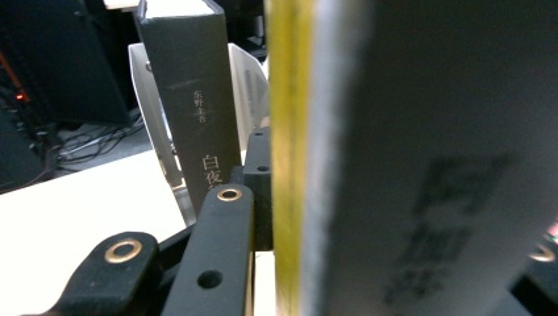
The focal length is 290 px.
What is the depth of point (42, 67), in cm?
147.1
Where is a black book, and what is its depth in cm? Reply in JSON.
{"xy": [183, 29], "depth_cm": 13.5}
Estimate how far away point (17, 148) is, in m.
1.205
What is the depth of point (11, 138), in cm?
117.9
